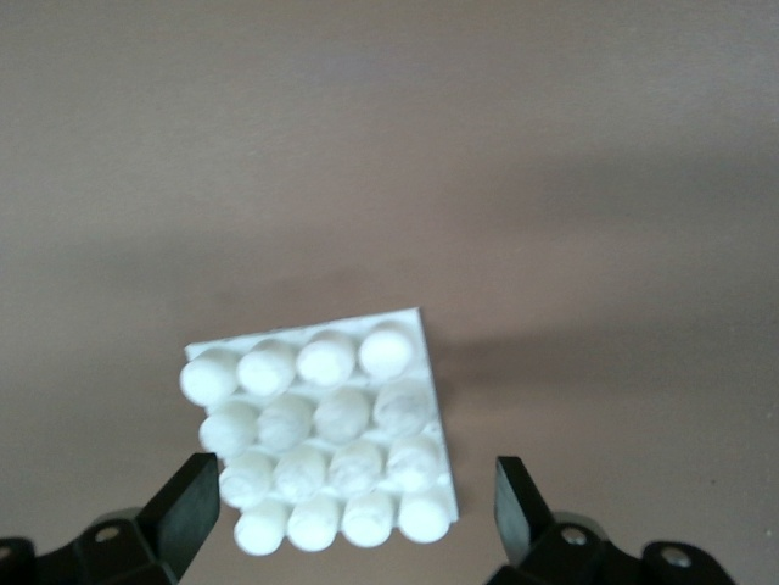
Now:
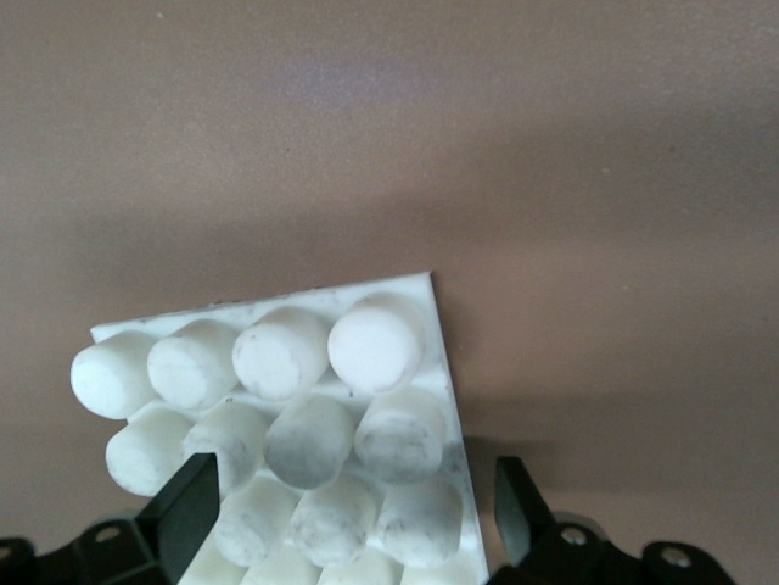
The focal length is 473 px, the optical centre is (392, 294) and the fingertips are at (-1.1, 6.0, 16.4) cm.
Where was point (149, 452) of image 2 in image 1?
[233, 427]
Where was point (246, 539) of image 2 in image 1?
[299, 483]
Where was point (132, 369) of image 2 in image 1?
[226, 373]
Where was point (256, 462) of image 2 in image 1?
[307, 430]
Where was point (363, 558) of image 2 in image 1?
[376, 492]
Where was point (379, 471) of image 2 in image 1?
[388, 429]
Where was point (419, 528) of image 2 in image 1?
[414, 465]
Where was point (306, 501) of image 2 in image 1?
[340, 454]
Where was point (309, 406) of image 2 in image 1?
[342, 393]
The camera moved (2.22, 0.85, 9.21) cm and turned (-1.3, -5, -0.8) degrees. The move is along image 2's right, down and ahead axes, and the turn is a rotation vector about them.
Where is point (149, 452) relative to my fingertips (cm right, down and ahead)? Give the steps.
Match in image 1: (233, 427)
Lens distortion: small
With the camera's turn undone = (233, 427) rotated by (1.3, 5, 0.8) degrees = (277, 410)
Disparity in x = 277 - 149 = 128 px
Pixels from centre = 277 - 392 = -115 px
Depth = (focal length * move right - pixels from centre * move ahead) / disparity = (473 * 2.22 - (-115) * 9.21) / 128 = (1050.06 - (-1059.15)) / 128 = 2109.21 / 128 = 16.5 cm
Right of the camera: about -8.6 cm
Down from the camera: about 5.6 cm
Offset = (right, down, depth) - fingertips = (-8.6, 5.6, 16.5) - (-1.1, 6.0, 16.4) = (-7.5, -0.4, 0.1) cm
Between the fingers? no
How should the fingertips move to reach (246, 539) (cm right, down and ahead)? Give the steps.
Match in image 1: (299, 483)
Lens distortion: small
With the camera's turn undone = (299, 483) rotated by (1.3, 5, 0.8) degrees = (339, 467)
Disparity in x = 339 - 246 = 93 px
Pixels from centre = 339 - 392 = -53 px
Depth = (focal length * move right - pixels from centre * move ahead) / disparity = (473 * 2.22 - (-53) * 9.21) / 93 = (1050.06 - (-488.13)) / 93 = 1538.19 / 93 = 16.5 cm
Right of the camera = (x - centre x) * depth / focal length = (246 - 392) * 16.5 / 473 = -5.1 cm
Down from the camera = (y - centre y) * depth / focal length = (539 - 294) * 16.5 / 473 = 8.5 cm
Offset = (right, down, depth) - fingertips = (-5.1, 8.5, 16.5) - (-1.1, 6.0, 16.4) = (-4.0, 2.5, 0.1) cm
Between the fingers? no
